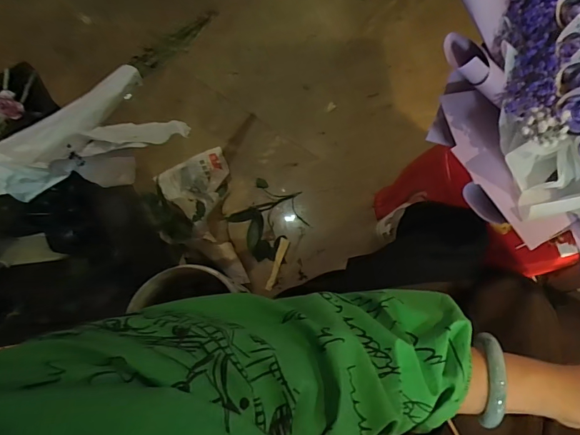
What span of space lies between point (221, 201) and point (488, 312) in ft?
2.71

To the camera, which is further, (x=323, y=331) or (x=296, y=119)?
(x=296, y=119)

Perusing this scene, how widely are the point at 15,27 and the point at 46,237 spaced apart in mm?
782

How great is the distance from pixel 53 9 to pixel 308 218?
1.00m

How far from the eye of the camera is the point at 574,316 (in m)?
1.07

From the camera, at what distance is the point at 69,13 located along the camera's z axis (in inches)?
53.29

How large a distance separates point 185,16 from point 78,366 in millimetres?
1470

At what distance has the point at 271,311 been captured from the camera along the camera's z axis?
0.25 meters

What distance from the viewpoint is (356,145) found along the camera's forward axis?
1236mm

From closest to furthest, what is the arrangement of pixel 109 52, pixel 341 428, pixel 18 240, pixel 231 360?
pixel 231 360, pixel 341 428, pixel 18 240, pixel 109 52

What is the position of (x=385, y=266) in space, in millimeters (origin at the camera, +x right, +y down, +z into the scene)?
(125, 64, 531)

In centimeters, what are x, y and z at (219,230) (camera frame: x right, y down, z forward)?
(-19.1, 3.6, 115.9)

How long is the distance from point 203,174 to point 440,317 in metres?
1.01

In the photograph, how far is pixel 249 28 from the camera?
4.329 feet

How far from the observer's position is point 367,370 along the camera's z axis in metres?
0.25

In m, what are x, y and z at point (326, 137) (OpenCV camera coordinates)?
(0.112, -0.239, 1.240)

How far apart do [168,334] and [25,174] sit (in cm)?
65.8

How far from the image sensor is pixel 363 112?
49.04 inches

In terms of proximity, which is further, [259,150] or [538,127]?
[259,150]

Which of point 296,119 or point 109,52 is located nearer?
point 296,119

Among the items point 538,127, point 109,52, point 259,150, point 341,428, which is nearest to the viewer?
point 341,428

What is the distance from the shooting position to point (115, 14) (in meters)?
1.41

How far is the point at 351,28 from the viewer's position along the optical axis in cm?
128.4
